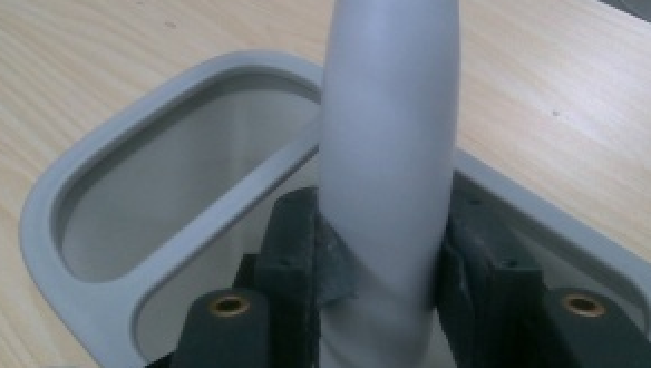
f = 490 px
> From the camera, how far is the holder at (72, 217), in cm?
Approx. 10.0 centimetres.
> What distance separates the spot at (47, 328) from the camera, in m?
Approx. 0.196 metres.
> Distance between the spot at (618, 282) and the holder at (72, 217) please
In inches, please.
Approx. 4.3 inches.
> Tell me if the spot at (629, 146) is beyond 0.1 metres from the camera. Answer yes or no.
Yes.
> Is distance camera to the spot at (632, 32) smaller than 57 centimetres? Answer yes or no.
Yes.
